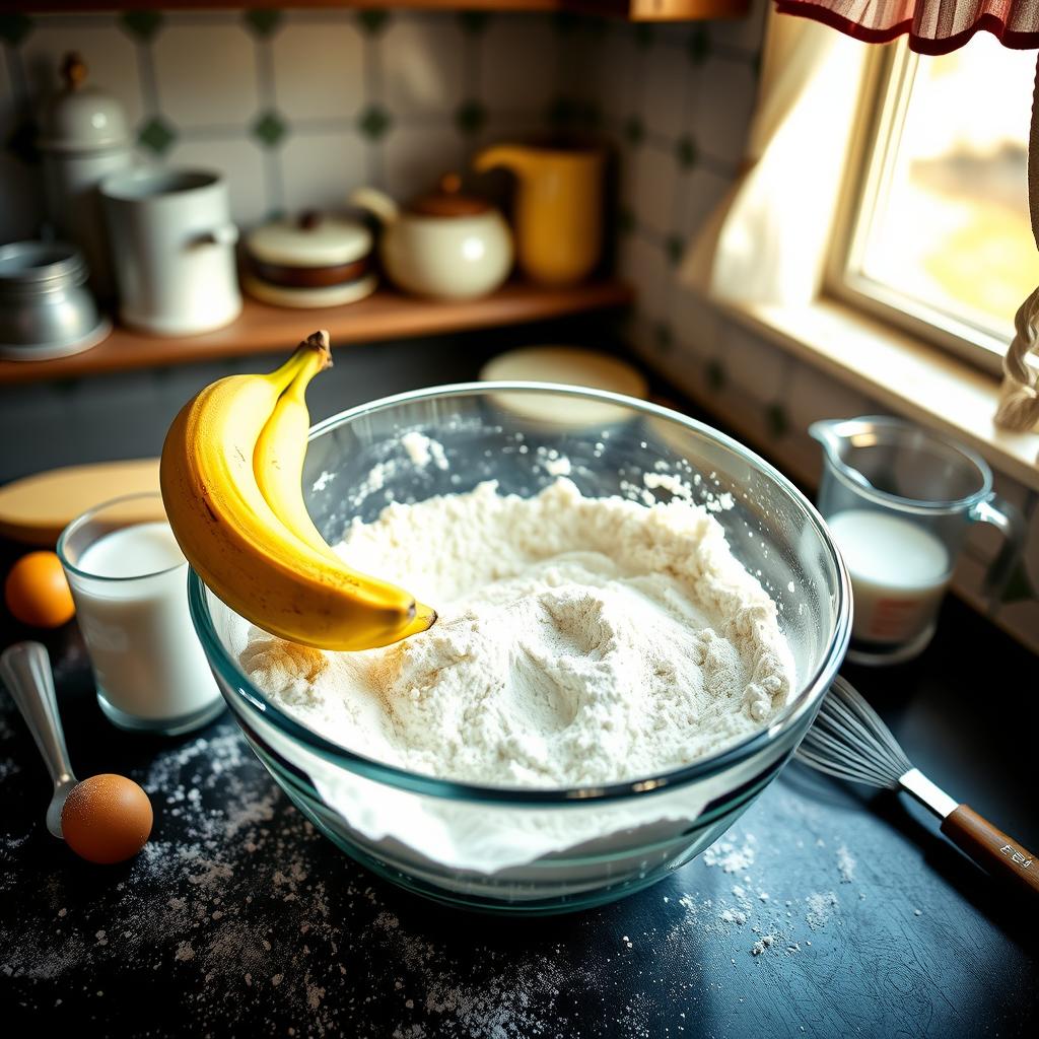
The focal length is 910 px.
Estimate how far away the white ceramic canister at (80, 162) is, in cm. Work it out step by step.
Opposite edges: (68, 52), (111, 302)
True size ≈ 34.7 cm
Size in the image = sqrt((111 - 68)^2 + (302 - 52)^2) = 254 px
Distance = focal length * true size / size in the image = 910 * 34.7 / 254 = 124.3 cm
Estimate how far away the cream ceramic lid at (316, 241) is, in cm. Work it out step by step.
Opposite edges: (244, 241), (372, 241)
True size ≈ 19.4 cm
Size in the image = 372 - 244 = 128 px
Distance = focal length * true size / size in the image = 910 * 19.4 / 128 = 137.9 cm
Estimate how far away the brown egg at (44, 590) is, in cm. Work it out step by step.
Opposite edges: (40, 550), (40, 628)
True size ≈ 7.4 cm
Size in the image = 628 - 550 = 78 px
Distance = focal length * true size / size in the image = 910 * 7.4 / 78 = 86.3 cm
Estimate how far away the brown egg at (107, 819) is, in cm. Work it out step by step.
Opposite edges: (60, 820), (153, 820)
True size ≈ 6.6 cm
Size in the image = 153 - 60 = 93 px
Distance = focal length * true size / size in the image = 910 * 6.6 / 93 = 64.6 cm
